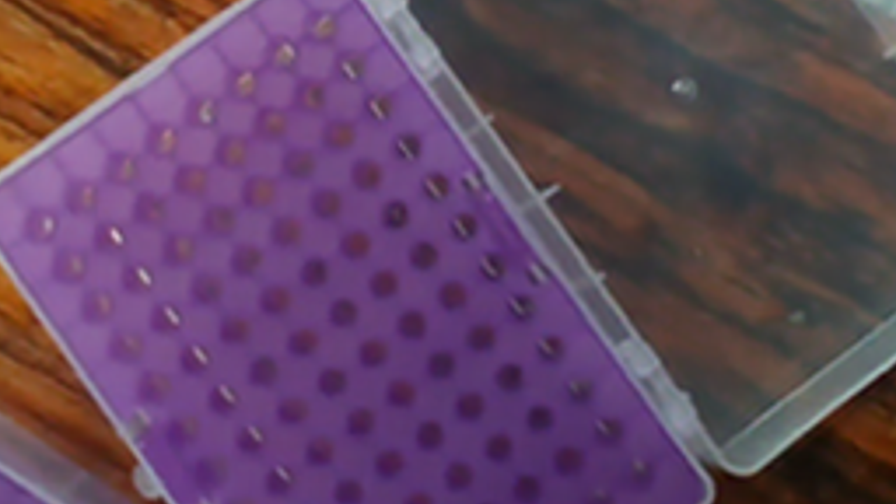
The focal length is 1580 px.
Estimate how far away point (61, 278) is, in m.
0.285
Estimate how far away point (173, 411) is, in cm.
28.3
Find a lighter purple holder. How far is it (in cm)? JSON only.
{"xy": [362, 386], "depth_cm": 28.2}
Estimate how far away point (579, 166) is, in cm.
32.5
